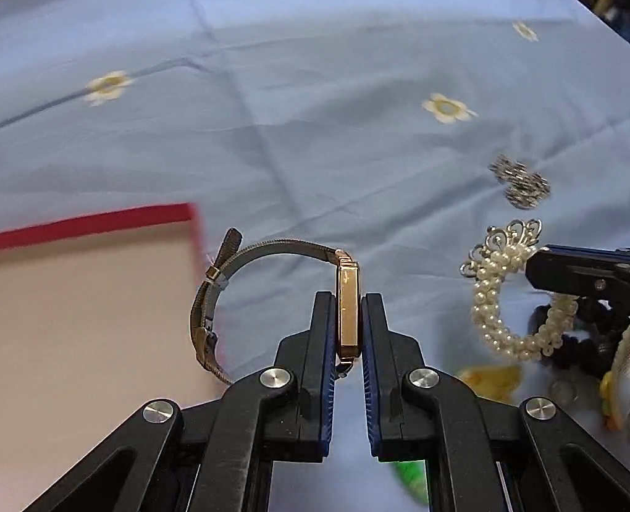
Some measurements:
depth of the red-rimmed box near (55, 234) (inches): 8.6
spatial distance the spot at (157, 389) to the gold watch near (347, 314) (inches): 5.6
extra camera distance the gold watch near (347, 314) compared to the spot at (526, 411) (inches): 1.9
the spot at (32, 173) depth beyond the spot at (157, 389) (inches): 2.1
the spot at (325, 97) distance to camera (inches): 12.5
depth at the spot at (320, 81) (inches): 12.9
the spot at (346, 453) depth estimate (inches): 7.4
